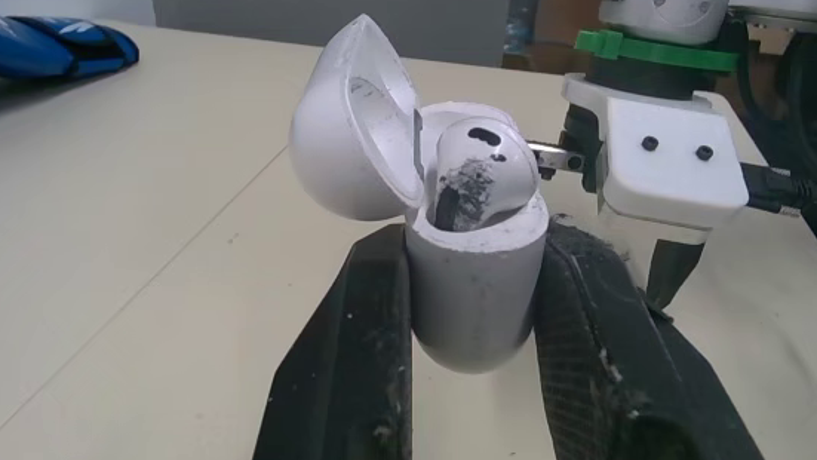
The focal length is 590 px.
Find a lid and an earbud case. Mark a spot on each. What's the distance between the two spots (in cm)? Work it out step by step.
Lid: pixel (346, 126), depth ≈ 7.6 cm
Earbud case: pixel (469, 287), depth ≈ 7.8 cm
Gap across the image ≈ 2.6 cm
Depth gap = 7.8 − 7.6 = 0.2 cm
Total distance = √(gap across the image² + depth gap²) = √(2.6² + 0.2²) = 2.6 cm
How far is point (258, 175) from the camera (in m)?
0.431
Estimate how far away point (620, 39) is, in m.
0.248
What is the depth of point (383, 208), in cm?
8.0
